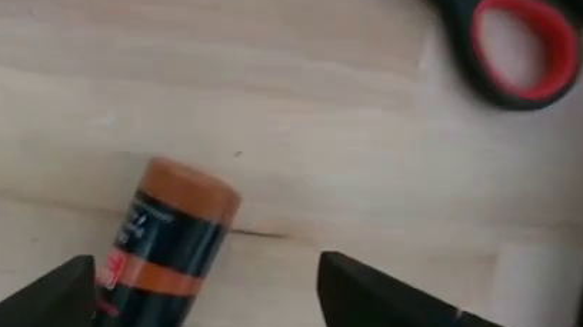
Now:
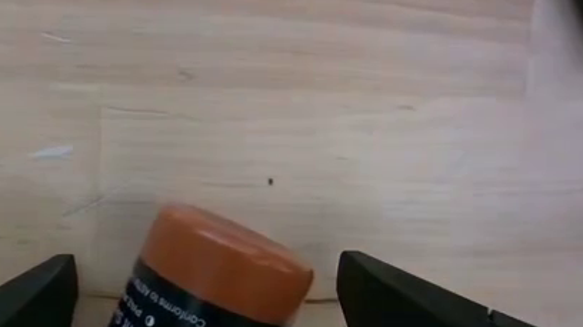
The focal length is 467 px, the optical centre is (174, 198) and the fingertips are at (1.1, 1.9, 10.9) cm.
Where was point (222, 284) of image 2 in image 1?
[185, 201]
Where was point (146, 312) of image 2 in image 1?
[140, 215]
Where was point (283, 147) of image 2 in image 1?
[247, 132]
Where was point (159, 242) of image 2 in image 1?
[149, 176]
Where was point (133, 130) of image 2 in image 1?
[151, 112]
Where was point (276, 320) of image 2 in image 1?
[217, 221]
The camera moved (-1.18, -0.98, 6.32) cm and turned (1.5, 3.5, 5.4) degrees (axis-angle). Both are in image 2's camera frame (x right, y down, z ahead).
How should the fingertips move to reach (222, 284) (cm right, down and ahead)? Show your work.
In image 1: (185, 201)
Lens distortion: small
Without the rotation = (185, 201) rotated by (-1.5, -3.5, -5.4) degrees = (157, 214)
Disparity in y = 214 − 284 = -70 px
Pixels from centre = 214 − 198 = 16 px
Depth = (focal length × move down − pixels from centre × move ahead) / disparity = (467 × (-0.98) − 16 × 6.32) / (-70) = (-457.66 − 101.12) / (-70) = -558.78 / (-70) = 8.0 cm
Right of the camera = (x − centre x) × depth / focal length = (222 − 174) × 8.0 / 467 = 0.8 cm
Down from the camera = (y − centre y) × depth / focal length = (284 − 198) × 8.0 / 467 = 1.5 cm
From the fingertips = (right, down, depth) − fingertips = (0.8, 1.5, 8.0) − (1.1, 1.9, 10.9) = (-0.3, -0.4, -2.9) cm
Between the fingers? maybe
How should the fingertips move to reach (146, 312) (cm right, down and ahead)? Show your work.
In image 1: (140, 215)
Lens distortion: small
Without the rotation = (140, 215) rotated by (-1.5, -3.5, -5.4) degrees = (113, 232)
Disparity in y = 232 − 312 = -80 px
Pixels from centre = 232 − 198 = 34 px
Depth = (focal length × move down − pixels from centre × move ahead) / disparity = (467 × (-0.98) − 34 × 6.32) / (-80) = (-457.66 − 214.88) / (-80) = -672.54 / (-80) = 8.4 cm
Right of the camera = (x − centre x) × depth / focal length = (146 − 174) × 8.4 / 467 = -0.5 cm
Down from the camera = (y − centre y) × depth / focal length = (312 − 198) × 8.4 / 467 = 2.1 cm
From the fingertips = (right, down, depth) − fingertips = (-0.5, 2.1, 8.4) − (1.1, 1.9, 10.9) = (-1.6, 0.2, -2.5) cm
Between the fingers? yes
